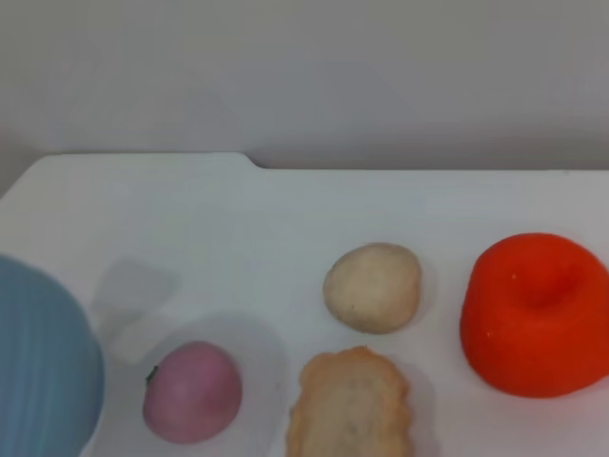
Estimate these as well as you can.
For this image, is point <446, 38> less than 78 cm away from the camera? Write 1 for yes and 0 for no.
1
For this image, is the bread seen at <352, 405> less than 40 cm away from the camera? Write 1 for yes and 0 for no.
1
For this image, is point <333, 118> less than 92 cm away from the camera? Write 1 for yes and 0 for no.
1
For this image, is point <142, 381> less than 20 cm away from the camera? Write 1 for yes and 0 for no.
0
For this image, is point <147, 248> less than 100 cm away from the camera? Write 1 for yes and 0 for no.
1
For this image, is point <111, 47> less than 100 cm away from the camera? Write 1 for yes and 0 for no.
1
